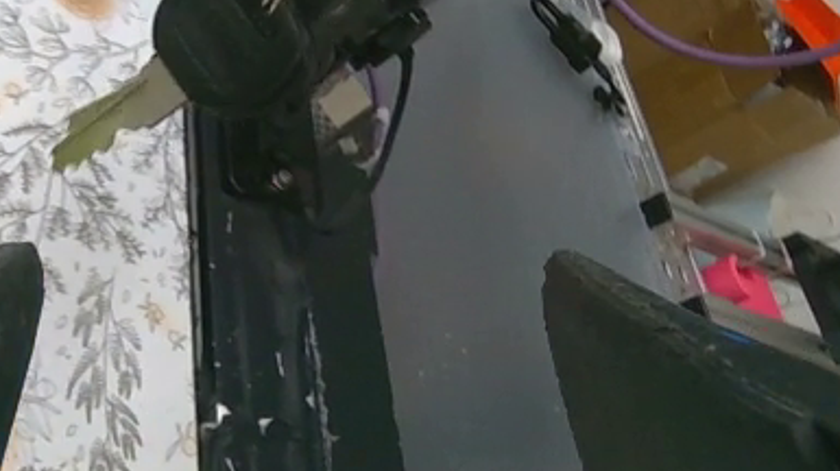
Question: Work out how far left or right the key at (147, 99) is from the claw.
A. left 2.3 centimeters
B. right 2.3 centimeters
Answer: A

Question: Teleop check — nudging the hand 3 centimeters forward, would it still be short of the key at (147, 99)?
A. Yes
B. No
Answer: B

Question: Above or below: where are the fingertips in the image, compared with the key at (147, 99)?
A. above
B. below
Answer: B

